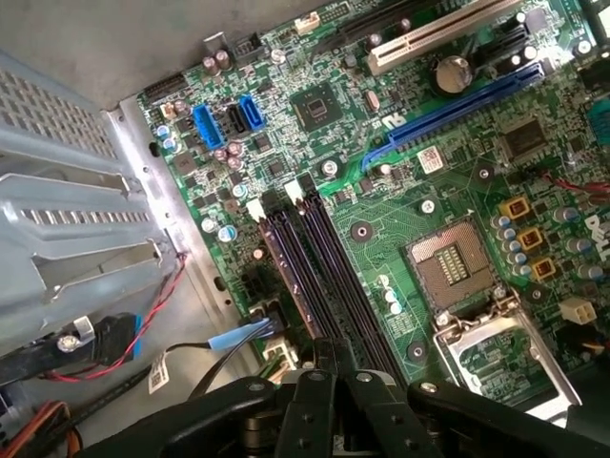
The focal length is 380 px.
[request] Report the depth value at the surface at (442, 398).
[reply] 9.9 cm
[request] What's farther from the viewpoint: the surface at (265, 175) or the surface at (331, 403)?
[reply] The surface at (265, 175)
[request] Any idea how far the surface at (442, 398) is from the surface at (445, 426)?
[reply] 0.7 cm
[request] Tell me if the surface at (484, 297) is farther away than the surface at (293, 427).
[reply] Yes
